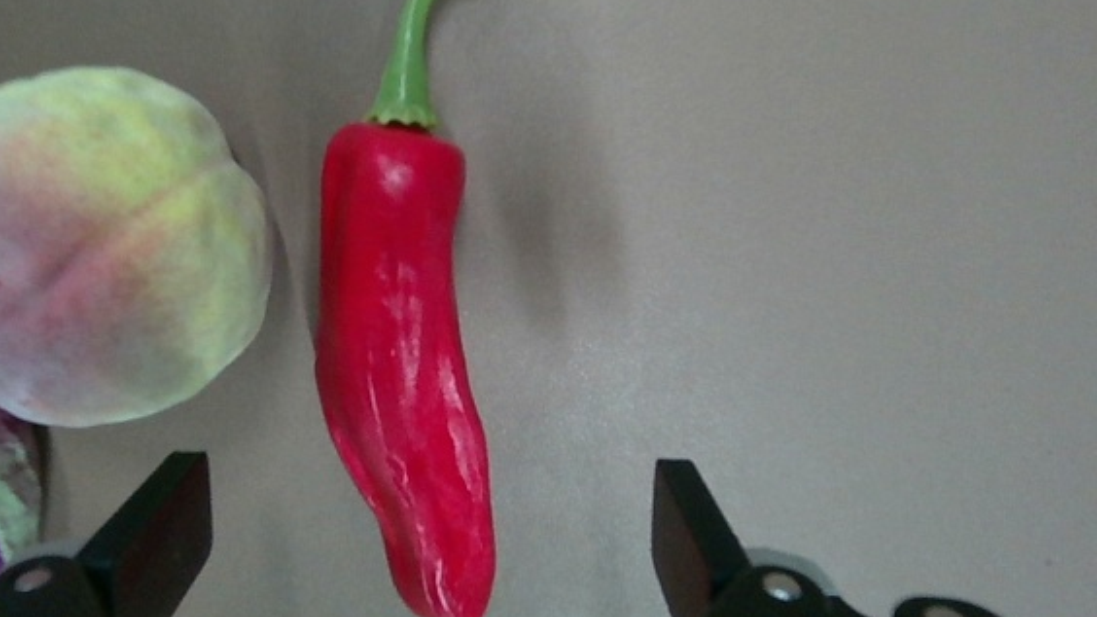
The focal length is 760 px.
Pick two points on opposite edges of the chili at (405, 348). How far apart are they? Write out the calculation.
Actual size ≈ 14.1 cm
Opposite edges: (404, 8), (406, 604)
Apparent size = √((406 - 404)² + (604 - 8)²) = 596 px
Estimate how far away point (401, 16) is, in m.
0.183
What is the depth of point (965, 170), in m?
0.203
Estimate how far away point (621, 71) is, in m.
0.197
